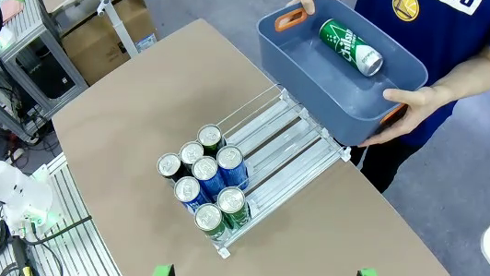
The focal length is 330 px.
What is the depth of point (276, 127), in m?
0.82
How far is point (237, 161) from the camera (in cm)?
64.2
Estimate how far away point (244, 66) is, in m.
0.91
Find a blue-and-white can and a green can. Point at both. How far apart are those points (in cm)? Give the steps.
Blue-and-white can: at (230, 160), depth ~ 64.3 cm
Green can: at (339, 38), depth ~ 59.5 cm
Difference across the image ~ 31.9 cm
Depth difference = 64.3 - 59.5 = 4.8 cm
Total distance = sqrt(difference across the image**2 + depth difference**2) = sqrt(31.9**2 + 4.8**2) = 32.3 cm
